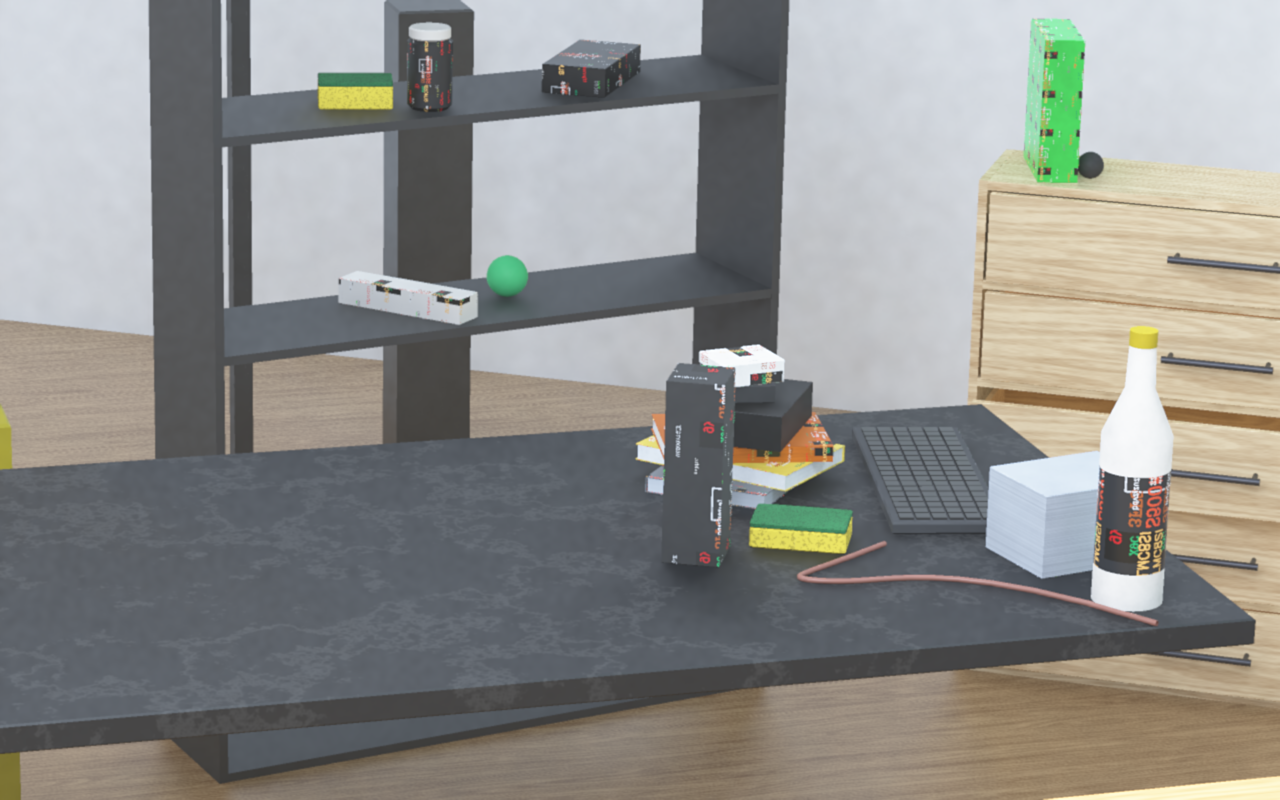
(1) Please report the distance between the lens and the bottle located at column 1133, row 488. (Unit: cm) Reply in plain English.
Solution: It's about 398cm away.
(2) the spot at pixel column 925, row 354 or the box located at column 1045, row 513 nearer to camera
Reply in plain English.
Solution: It looks like the box located at column 1045, row 513 is nearer.
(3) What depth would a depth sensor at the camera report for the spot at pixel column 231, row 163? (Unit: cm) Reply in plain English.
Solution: Somewhere near 594cm.
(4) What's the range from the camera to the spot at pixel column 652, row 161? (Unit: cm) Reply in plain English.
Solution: The depth is 694cm.
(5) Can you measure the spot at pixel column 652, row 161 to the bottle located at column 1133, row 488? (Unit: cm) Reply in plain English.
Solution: ~305cm
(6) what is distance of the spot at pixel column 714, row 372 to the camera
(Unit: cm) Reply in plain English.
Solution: Approximately 410cm.
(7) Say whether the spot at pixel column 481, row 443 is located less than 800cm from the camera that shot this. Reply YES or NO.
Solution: YES
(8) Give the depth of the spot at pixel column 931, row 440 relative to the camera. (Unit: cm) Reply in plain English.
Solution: The camera is 452cm from the spot at pixel column 931, row 440.
